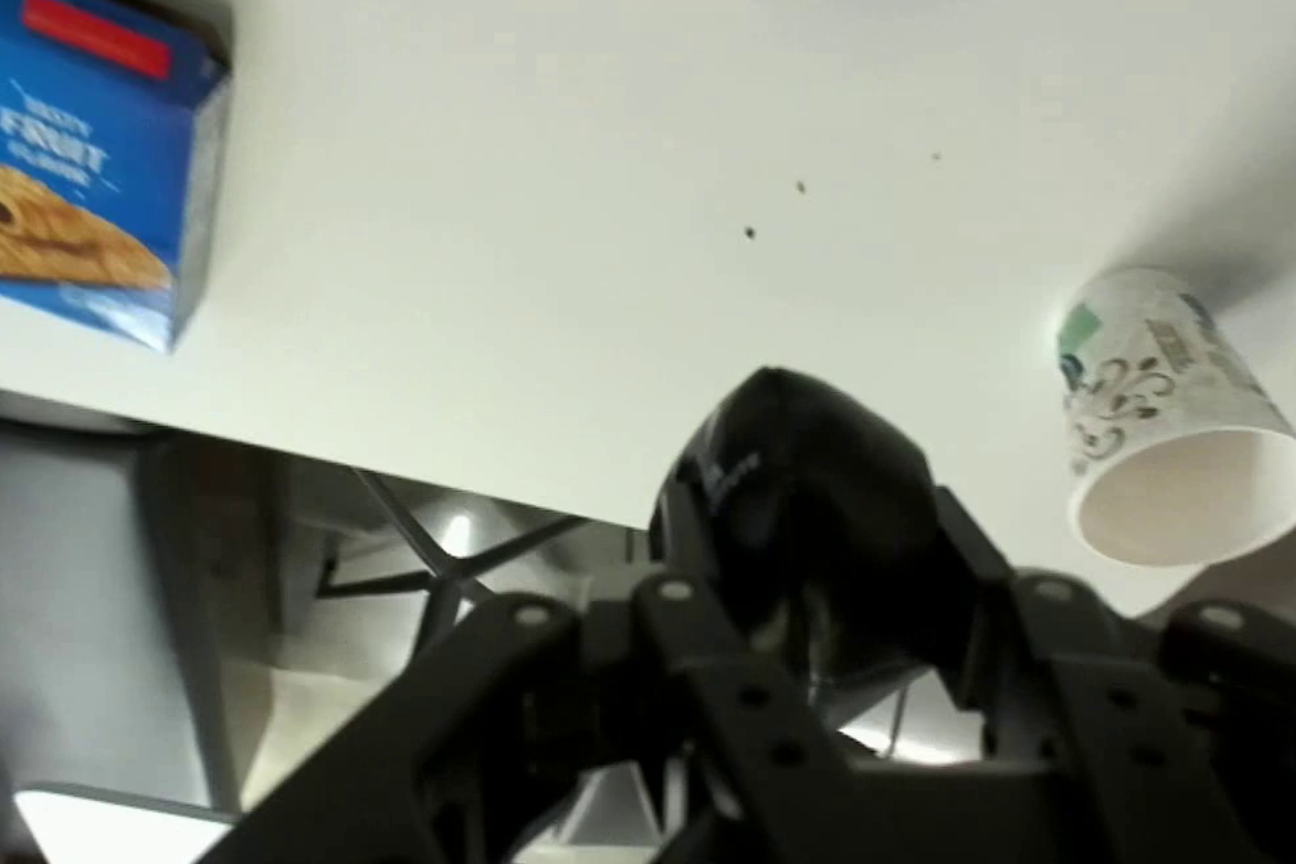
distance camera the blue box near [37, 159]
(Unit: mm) about 374mm
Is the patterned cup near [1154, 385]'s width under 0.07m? no
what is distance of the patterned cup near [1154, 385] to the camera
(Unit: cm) about 37.7cm
